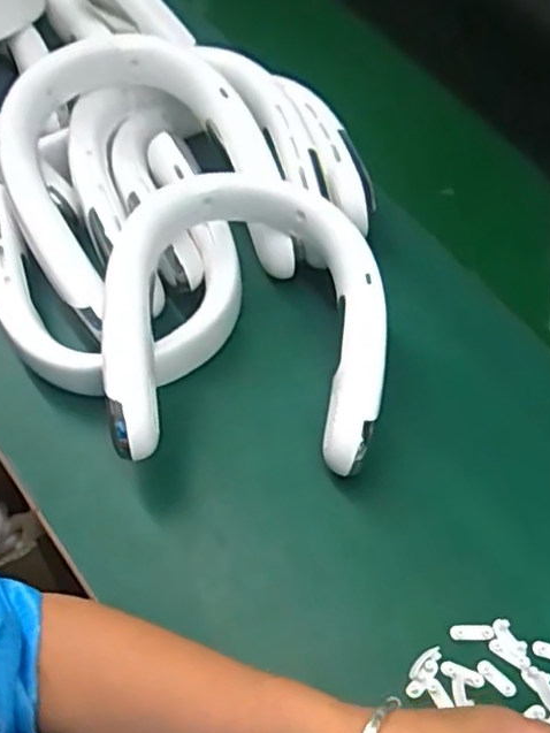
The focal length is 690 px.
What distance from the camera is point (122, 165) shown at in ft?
2.09

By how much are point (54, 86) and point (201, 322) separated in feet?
0.67

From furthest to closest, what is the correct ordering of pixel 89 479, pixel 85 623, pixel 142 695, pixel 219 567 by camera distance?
pixel 89 479, pixel 219 567, pixel 85 623, pixel 142 695

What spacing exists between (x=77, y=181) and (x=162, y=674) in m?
0.41

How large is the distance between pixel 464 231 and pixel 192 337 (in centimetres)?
27.5

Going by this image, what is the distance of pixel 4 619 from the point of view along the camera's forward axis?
31.1 centimetres

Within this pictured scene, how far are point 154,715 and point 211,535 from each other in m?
0.16

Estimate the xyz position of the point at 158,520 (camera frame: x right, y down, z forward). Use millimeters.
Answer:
(-82, 112, 484)

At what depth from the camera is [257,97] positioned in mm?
632

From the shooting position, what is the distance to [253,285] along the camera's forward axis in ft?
1.93

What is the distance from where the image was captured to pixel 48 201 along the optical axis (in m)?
0.59

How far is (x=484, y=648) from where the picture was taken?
16.18 inches

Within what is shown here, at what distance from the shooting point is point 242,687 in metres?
0.32

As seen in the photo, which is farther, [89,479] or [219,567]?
[89,479]

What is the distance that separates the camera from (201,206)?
53.8cm

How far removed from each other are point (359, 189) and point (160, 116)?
0.642 ft

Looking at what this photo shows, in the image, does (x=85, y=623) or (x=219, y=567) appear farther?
(x=219, y=567)

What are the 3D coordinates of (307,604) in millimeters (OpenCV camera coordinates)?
(22, 162, 444)

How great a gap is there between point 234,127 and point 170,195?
0.12 m

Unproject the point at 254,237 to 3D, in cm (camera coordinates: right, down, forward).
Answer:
(-1.3, -8.7, 57.3)

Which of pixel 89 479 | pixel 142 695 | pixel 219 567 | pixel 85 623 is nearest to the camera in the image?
pixel 142 695

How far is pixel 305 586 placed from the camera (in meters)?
0.45

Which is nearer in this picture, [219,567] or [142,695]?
[142,695]
